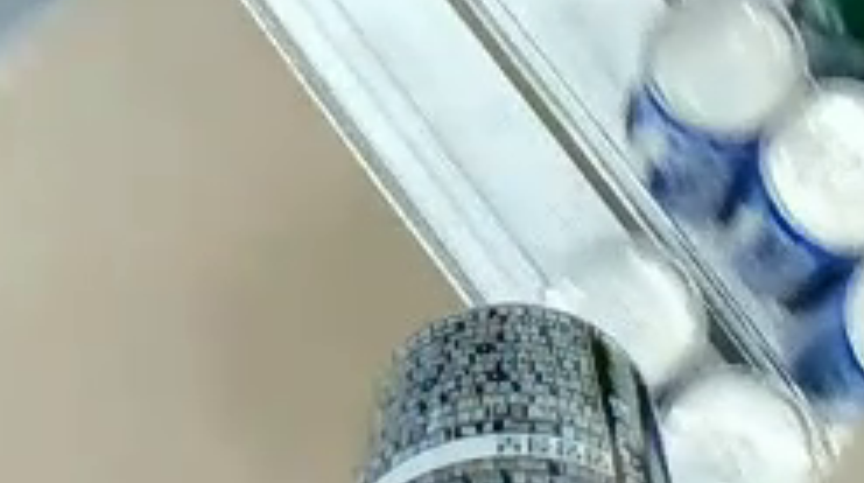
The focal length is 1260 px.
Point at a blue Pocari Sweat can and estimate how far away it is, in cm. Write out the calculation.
Location: (722, 61)
Edges: (645, 60), (759, 128)
Size in the image = √((759 - 645)² + (128 - 60)²) = 133 px
Physical size ≈ 4.2 cm
Depth = focal length × physical size / size in the image = 1260 × 4.2 / 133 = 39.8 cm
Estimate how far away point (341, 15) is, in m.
0.55
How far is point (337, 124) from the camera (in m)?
0.54
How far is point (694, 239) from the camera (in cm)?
51.6
